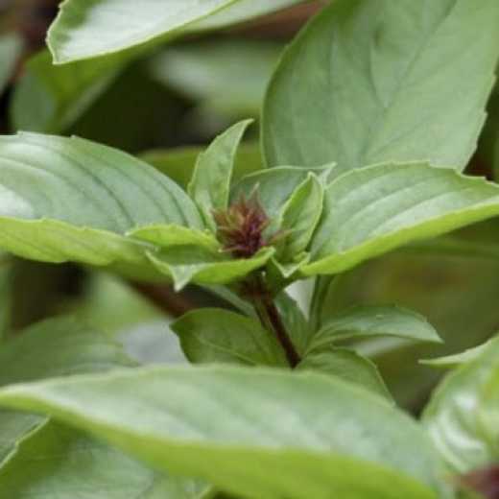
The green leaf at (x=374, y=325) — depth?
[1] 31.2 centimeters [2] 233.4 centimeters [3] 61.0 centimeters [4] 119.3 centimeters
[1]
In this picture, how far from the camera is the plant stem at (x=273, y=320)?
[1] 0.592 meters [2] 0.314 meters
[2]
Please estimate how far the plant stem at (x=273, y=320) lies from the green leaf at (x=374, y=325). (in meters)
0.016 meters.
